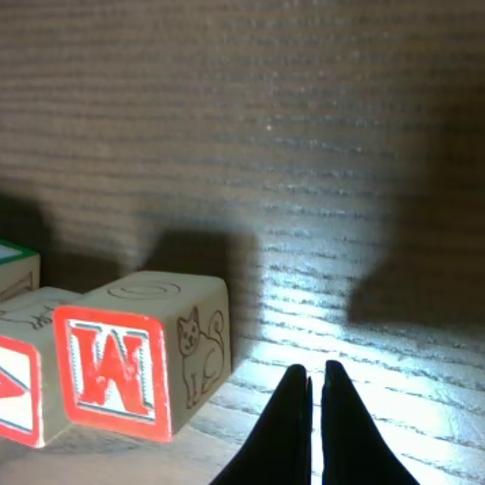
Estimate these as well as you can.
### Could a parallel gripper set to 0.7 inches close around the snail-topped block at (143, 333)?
No

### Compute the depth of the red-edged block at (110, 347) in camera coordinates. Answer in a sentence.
The camera depth at the red-edged block at (110, 347) is 4 inches.

